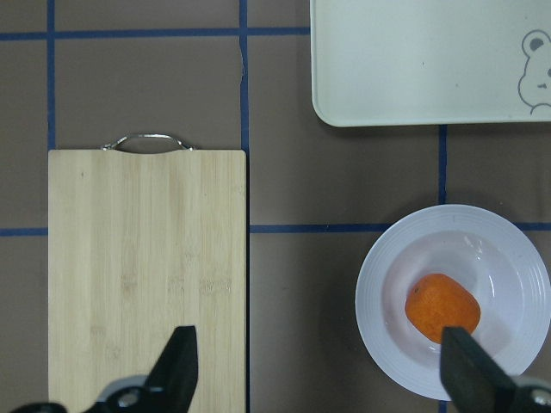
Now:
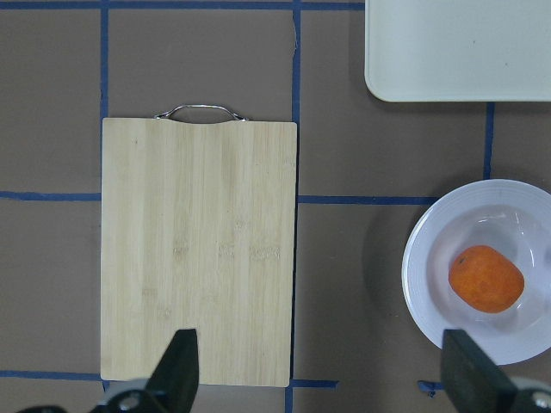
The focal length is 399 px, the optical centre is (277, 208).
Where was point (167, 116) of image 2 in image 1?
[113, 147]
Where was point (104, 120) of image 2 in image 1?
[50, 152]
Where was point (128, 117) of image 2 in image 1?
[75, 149]
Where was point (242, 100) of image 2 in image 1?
[190, 129]
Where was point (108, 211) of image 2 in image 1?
[55, 246]
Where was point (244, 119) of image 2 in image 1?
[191, 148]
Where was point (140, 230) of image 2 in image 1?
[87, 264]
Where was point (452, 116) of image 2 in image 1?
[404, 140]
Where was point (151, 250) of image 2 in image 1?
[99, 286]
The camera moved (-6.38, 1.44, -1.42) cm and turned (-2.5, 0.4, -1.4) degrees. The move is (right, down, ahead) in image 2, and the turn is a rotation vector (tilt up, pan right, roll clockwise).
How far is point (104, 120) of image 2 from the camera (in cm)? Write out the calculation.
In image 1: (50, 152)
Lens distortion: small
With the camera's turn undone = (50, 152) rotated by (2.5, -0.4, 1.4) degrees = (46, 128)
Shift in x = 46 - 104 = -58 px
Pixels from centre = 46 - 277 = -231 px
Depth = (focal length · move right - pixels from centre · move ahead) / shift = (399 · (-6.38) - (-231) · (-1.42)) / (-58) = (-2545.62 - 328.02) / (-58) = -2873.64 / (-58) = 49.5 cm
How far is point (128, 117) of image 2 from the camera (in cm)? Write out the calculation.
In image 1: (75, 149)
Lens distortion: small
With the camera's turn undone = (75, 149) rotated by (2.5, -0.4, 1.4) degrees = (72, 126)
Shift in x = 72 - 128 = -56 px
Pixels from centre = 72 - 277 = -205 px
Depth = (focal length · move right - pixels from centre · move ahead) / shift = (399 · (-6.38) - (-205) · (-1.42)) / (-56) = (-2545.62 - 291.1) / (-56) = -2836.72 / (-56) = 50.7 cm
